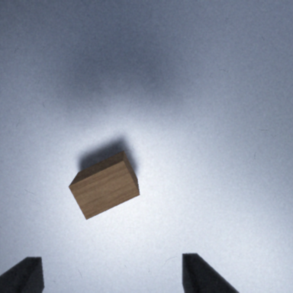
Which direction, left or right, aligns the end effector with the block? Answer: Left.
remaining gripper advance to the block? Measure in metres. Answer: 0.11 m.
